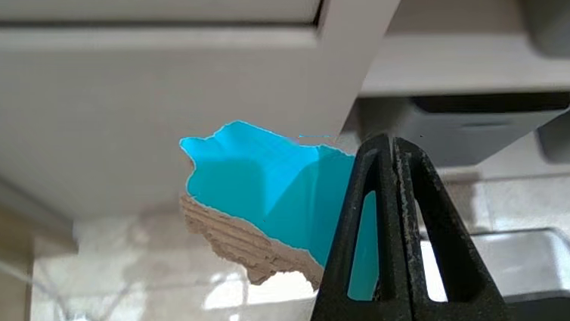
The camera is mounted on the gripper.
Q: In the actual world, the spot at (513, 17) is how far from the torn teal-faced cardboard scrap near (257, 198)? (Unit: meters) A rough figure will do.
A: I'd say 0.52 m.
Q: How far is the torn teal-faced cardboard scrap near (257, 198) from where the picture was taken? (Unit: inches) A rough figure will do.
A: 6 in.
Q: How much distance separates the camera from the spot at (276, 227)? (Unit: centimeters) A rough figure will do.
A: Approximately 15 cm.
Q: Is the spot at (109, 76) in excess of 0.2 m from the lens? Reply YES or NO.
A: YES.
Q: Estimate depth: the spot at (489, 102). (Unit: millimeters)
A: 643 mm.
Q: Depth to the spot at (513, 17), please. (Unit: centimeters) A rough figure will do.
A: It's about 56 cm away.
